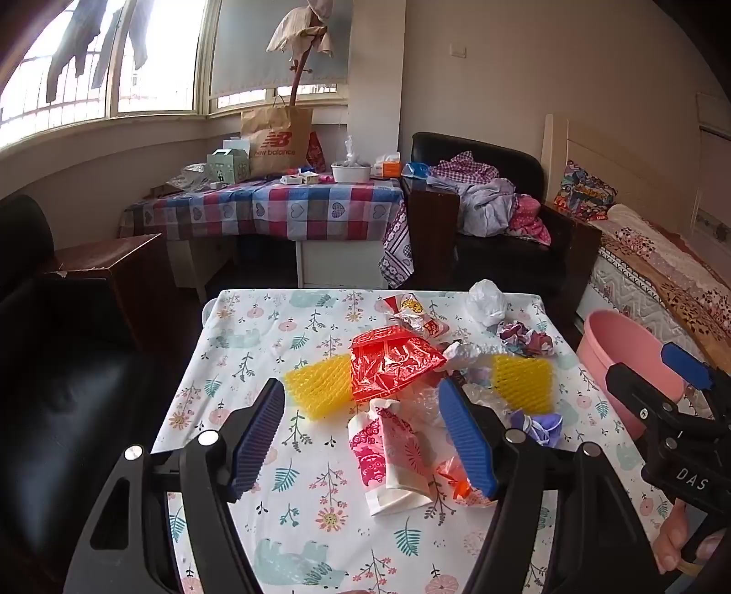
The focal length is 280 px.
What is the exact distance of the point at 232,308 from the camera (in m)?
0.372

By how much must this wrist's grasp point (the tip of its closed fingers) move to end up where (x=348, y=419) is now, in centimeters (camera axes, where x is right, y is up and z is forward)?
(-1.4, -6.6, 11.8)

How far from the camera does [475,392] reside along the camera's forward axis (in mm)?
214

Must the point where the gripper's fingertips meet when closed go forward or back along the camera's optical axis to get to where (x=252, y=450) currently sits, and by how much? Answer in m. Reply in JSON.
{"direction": "back", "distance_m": 0.055}

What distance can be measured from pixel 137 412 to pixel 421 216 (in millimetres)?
980

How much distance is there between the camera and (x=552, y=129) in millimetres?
1145

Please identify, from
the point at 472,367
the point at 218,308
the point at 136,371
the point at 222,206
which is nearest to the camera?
the point at 472,367

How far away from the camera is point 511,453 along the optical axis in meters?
0.066

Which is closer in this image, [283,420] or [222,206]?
[283,420]

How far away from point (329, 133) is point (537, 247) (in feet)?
4.265

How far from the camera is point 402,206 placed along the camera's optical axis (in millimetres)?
942

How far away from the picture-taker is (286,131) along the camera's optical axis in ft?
3.615

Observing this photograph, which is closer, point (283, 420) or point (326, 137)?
point (283, 420)

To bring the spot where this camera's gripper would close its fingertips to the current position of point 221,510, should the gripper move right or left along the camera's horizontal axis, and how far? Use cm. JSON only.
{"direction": "left", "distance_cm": 3.2}

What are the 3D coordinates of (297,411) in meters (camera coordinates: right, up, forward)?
(-0.063, -0.096, 0.250)

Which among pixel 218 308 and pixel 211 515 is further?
pixel 218 308

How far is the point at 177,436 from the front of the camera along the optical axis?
7.87 inches

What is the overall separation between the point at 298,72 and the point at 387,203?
3.262 ft

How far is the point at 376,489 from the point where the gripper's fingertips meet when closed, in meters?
0.110

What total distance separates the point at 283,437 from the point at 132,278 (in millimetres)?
457

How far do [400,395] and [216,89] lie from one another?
81.67 inches

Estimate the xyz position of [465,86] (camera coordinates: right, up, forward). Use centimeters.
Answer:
(59.2, 130.3, 117.3)

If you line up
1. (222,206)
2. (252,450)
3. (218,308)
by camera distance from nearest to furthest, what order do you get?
(252,450) → (218,308) → (222,206)

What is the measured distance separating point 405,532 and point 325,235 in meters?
0.990

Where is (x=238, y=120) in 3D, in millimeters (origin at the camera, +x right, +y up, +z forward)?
(-796, 1211, 1364)

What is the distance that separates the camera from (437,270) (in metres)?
1.030

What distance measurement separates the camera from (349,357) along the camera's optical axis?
29.1 centimetres
